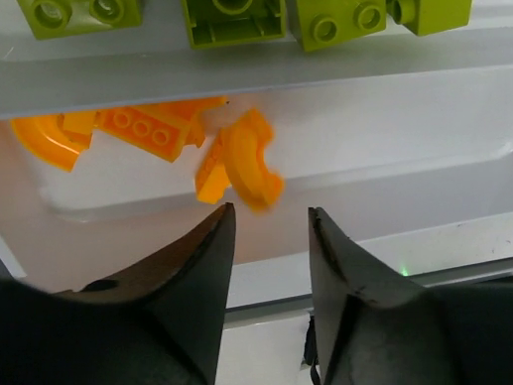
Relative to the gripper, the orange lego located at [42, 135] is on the left.
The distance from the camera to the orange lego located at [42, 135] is 0.15 m.
